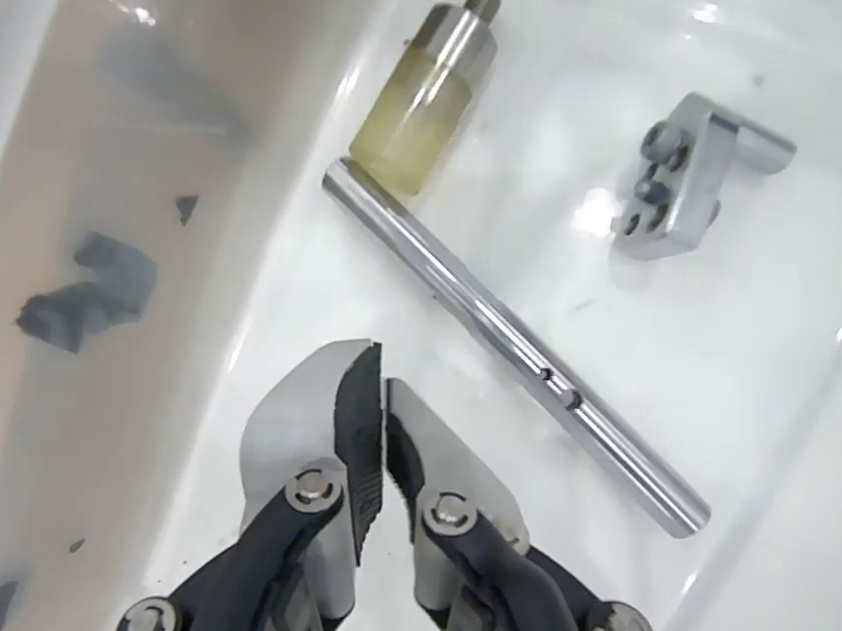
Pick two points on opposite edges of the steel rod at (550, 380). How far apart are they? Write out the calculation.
Real size ~ 15.6 cm
Opposite edges: (332, 163), (700, 530)
Size in pixels = sqrt((700 - 332)**2 + (530 - 163)**2) = 520 px
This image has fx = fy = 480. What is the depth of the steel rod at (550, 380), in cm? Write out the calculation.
Depth = focal length * real size / size in pixels = 480 * 15.6 / 520 = 14.4 cm
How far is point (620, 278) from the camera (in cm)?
14.3
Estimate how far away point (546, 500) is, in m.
0.15
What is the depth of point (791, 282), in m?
0.13
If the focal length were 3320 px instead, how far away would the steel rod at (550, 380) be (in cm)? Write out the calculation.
Depth = focal length * real size / size in pixels = 3320 * 15.6 / 520 = 99.6 cm
